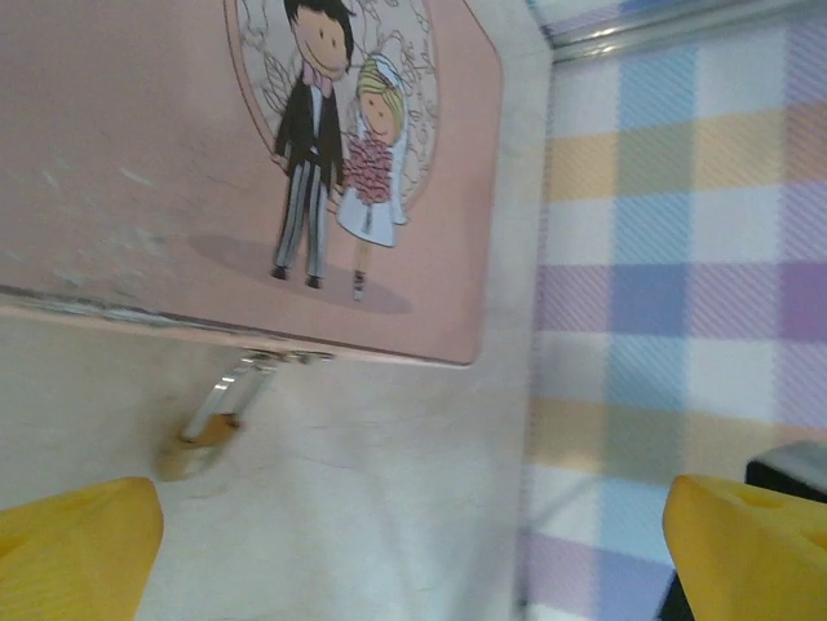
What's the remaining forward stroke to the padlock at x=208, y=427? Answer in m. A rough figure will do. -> 0.10 metres
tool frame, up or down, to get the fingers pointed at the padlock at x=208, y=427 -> Down
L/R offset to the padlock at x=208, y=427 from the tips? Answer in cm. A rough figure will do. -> Left: 8 centimetres
